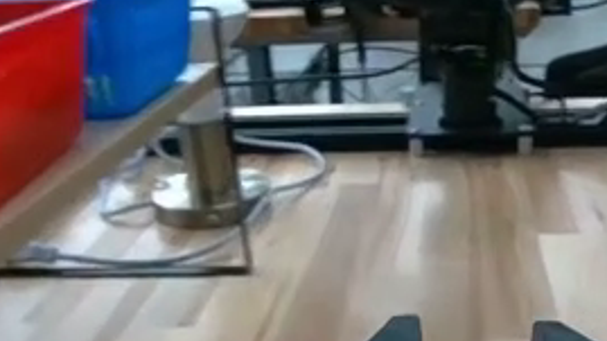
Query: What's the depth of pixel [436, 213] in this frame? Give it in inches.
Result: Around 21.4 inches.
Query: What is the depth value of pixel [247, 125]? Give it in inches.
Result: Around 29.8 inches.
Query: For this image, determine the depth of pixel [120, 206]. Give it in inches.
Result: Around 24.2 inches.
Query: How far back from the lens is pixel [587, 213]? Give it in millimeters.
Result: Around 518 millimeters.
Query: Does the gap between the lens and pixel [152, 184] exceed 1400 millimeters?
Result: No.
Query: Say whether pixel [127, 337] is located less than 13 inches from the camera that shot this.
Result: No.
